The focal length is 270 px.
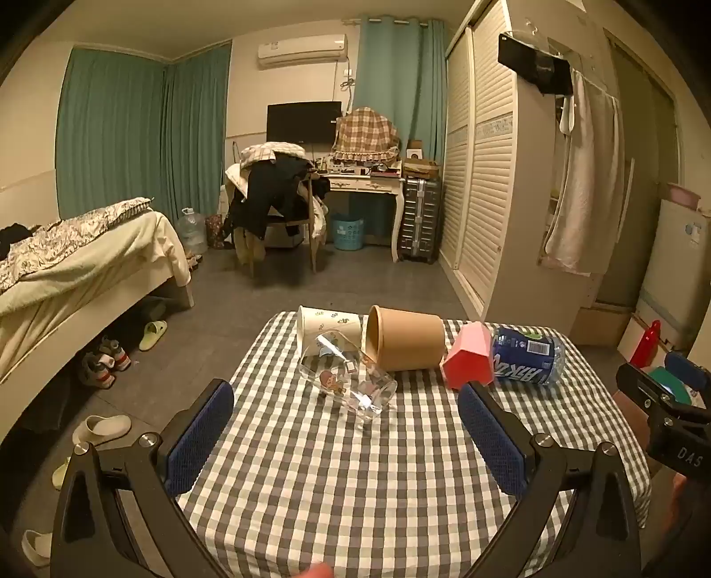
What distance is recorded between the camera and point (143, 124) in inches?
78.05

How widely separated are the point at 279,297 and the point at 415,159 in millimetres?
1591

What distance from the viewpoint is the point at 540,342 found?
30.6cm

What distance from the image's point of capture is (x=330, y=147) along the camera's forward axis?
90.53 inches

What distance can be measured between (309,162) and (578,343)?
2.046m

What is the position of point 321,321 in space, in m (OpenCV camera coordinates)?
(-0.032, 0.022, 0.361)

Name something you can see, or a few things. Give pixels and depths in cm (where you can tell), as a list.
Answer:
- brown paper cup [407,338]: 32.4 cm
- white paper cup [327,327]: 36.1 cm
- clear glass cup [349,378]

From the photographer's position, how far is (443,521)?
0.175 m

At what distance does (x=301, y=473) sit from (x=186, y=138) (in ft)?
11.969

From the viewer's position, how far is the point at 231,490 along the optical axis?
0.198 m

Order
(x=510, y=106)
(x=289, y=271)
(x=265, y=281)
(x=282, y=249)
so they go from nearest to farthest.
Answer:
1. (x=510, y=106)
2. (x=265, y=281)
3. (x=289, y=271)
4. (x=282, y=249)

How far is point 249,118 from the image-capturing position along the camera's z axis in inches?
89.56

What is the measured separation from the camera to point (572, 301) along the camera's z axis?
42.94 inches

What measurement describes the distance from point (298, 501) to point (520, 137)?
1.316 meters

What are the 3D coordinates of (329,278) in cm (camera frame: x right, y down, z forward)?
(-11.8, -18.5, 195.6)

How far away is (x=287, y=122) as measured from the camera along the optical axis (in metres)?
2.215

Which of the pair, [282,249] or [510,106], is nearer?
[510,106]

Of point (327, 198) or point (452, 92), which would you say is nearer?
point (452, 92)
